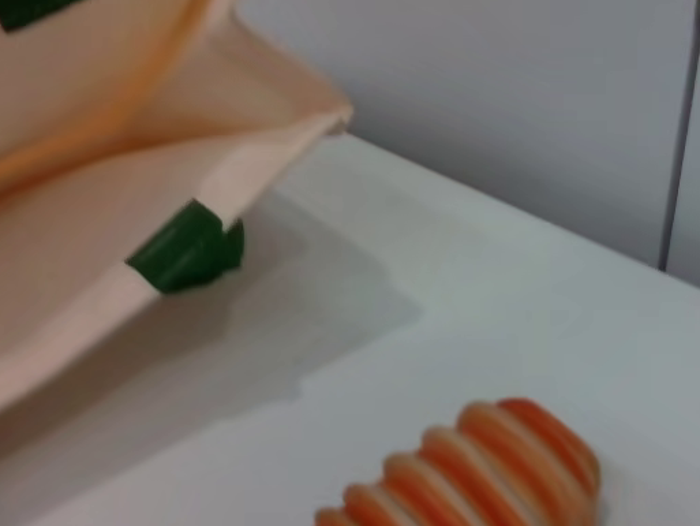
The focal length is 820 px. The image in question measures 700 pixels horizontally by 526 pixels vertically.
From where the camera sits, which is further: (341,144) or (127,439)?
(341,144)

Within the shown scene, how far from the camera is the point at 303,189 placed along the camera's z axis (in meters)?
0.474

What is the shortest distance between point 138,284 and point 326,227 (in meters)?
0.145

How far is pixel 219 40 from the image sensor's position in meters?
0.345

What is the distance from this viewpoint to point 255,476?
0.314 metres

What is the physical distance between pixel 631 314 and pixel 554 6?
0.494 feet

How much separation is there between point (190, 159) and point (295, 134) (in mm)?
55

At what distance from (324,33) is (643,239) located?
0.242 meters

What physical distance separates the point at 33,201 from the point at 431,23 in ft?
0.744

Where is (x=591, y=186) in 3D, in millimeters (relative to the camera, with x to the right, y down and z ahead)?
(126, -40, 428)

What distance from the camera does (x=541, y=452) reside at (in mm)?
259

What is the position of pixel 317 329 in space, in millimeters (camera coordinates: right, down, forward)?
(-15, 31, 376)

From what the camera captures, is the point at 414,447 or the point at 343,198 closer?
the point at 414,447

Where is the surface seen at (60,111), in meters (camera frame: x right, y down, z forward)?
(-0.130, -0.068, 0.384)

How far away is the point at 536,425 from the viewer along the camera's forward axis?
0.271 meters

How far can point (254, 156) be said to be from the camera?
329 mm

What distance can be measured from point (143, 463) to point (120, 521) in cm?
2.6

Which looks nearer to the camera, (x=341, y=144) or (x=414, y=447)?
(x=414, y=447)

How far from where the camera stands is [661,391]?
1.059 ft

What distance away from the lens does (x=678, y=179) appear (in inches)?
15.24

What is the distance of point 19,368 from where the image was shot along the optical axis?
0.307 meters
